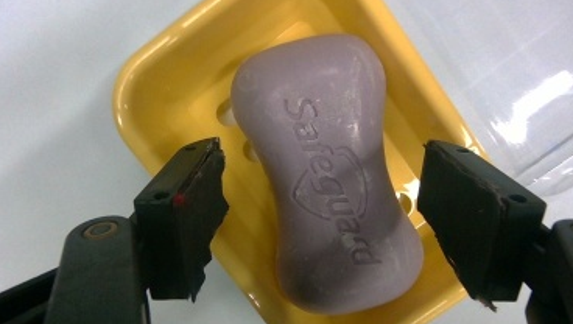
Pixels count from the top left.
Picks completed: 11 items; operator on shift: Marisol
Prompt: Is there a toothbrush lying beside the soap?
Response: No, there isn't.

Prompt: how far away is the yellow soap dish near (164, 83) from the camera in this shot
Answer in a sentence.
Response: The camera is separated from the yellow soap dish near (164, 83) by 11.5 cm.

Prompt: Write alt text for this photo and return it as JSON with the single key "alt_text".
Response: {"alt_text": "A purple Safeguard soap bar in a yellow dish, seen between two black gripper jaws."}

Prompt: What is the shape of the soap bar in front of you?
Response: Like an hourglass, narrower in the middle

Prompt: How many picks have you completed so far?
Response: 11 items

